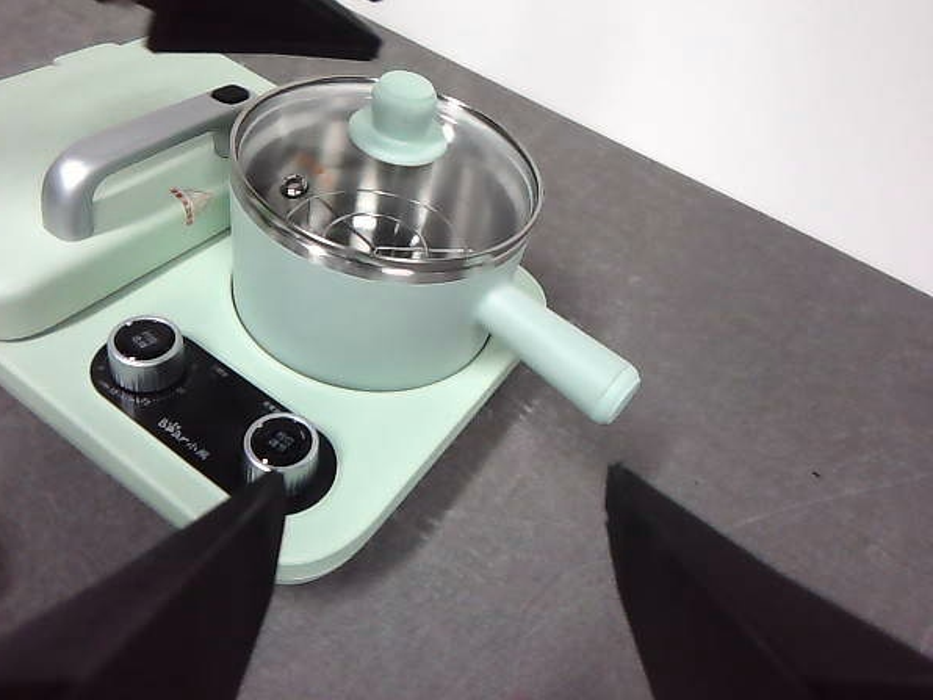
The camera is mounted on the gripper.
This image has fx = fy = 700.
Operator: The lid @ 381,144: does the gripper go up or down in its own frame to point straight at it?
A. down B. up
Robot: B. up
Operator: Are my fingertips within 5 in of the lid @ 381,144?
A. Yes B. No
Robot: B. No
